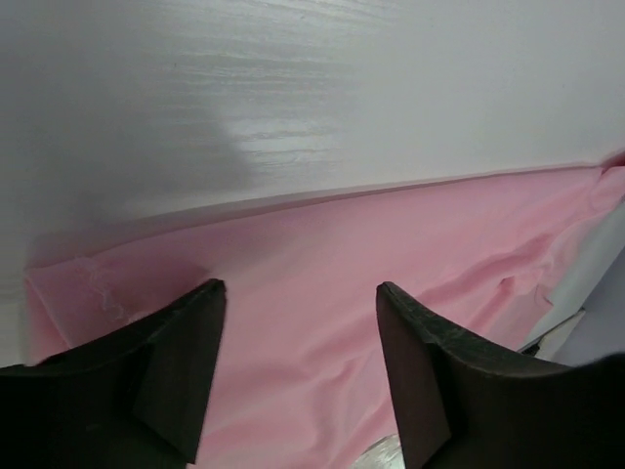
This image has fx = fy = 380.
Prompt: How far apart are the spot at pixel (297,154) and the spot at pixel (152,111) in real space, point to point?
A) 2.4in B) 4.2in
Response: A

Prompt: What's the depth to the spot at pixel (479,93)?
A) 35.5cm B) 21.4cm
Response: B

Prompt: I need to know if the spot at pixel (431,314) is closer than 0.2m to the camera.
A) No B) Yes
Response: B

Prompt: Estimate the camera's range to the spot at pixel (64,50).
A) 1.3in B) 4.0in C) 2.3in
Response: B

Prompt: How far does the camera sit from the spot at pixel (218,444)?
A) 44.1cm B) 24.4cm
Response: B

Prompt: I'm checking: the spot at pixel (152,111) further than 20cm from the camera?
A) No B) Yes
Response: A

